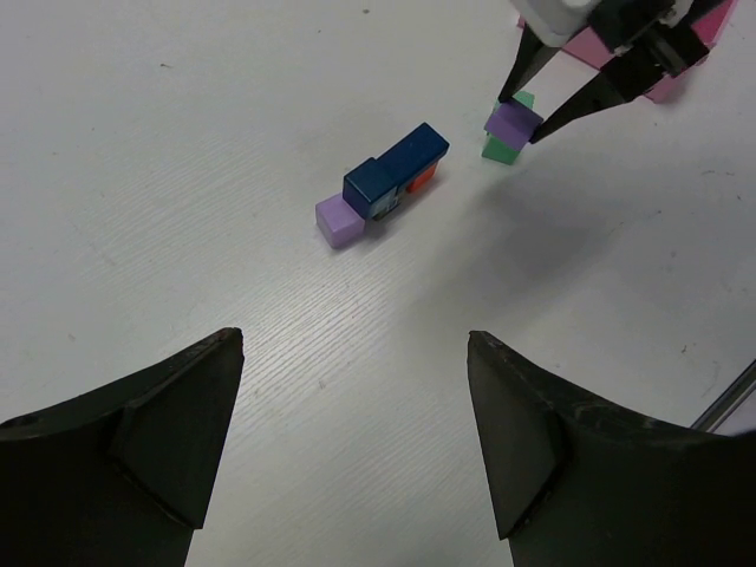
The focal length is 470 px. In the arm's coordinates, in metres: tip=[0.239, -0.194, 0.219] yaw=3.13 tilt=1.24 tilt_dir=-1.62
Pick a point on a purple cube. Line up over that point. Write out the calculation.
Purple cube: pixel (339, 223)
Where the gripper would land: (330, 408)
Offset right in the image ≈ 0.001 m
Offset up in the image ≈ 0.135 m
Image right, in the arm's axes = (cos(yaw), sin(yaw)) = (cos(3.13), sin(3.13)) = (-1.000, 0.012)
Image up, in the arm's axes = (-sin(yaw), cos(yaw)) = (-0.012, -1.000)
Move = offset right × image right + offset up × image up = 0.001 × (-1.000, 0.012) + 0.135 × (-0.012, -1.000) = (-0.003, -0.135) m
Goal = tip + move = (0.239, -0.194) + (-0.003, -0.135) = (0.236, -0.329) m
Length of the move = √((-0.003)² + (-0.135)²) = 0.135 m
Lined up before moving (within 0.02 m)? 0.135 ≥ 0.02, so no
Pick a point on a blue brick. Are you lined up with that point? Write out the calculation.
Blue brick: pixel (423, 147)
Where the gripper would land: (330, 408)
Offset right in the image ≈ 0.065 m
Offset up in the image ≈ 0.196 m
Image right, in the arm's axes = (cos(yaw), sin(yaw)) = (cos(3.13), sin(3.13)) = (-1.000, 0.012)
Image up, in the arm's axes = (-sin(yaw), cos(yaw)) = (-0.012, -1.000)
Move = offset right × image right + offset up × image up = 0.065 × (-1.000, 0.012) + 0.196 × (-0.012, -1.000) = (-0.067, -0.195) m
Goal = tip + move = (0.239, -0.194) + (-0.067, -0.195) = (0.172, -0.389) m
Length of the move = √((-0.067)² + (-0.195)²) = 0.206 m
Lined up (within 0.02 m)? 0.206 ≥ 0.02, so no
